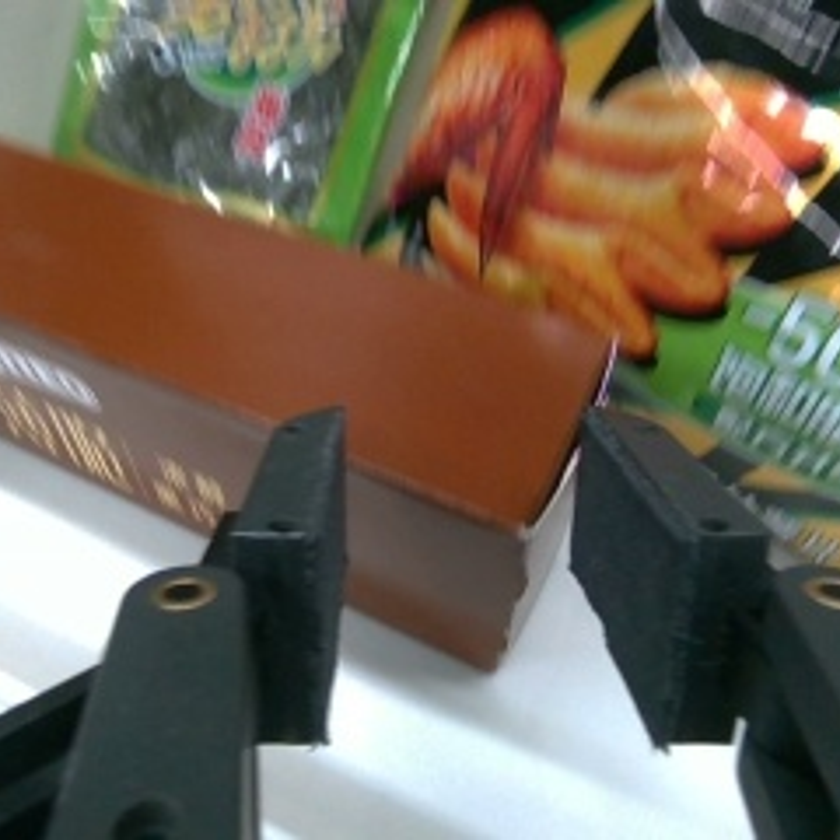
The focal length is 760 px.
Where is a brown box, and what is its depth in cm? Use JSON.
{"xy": [124, 323], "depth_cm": 13.9}
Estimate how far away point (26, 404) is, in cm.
16.1
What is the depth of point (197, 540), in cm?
16.9
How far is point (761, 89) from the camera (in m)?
0.130
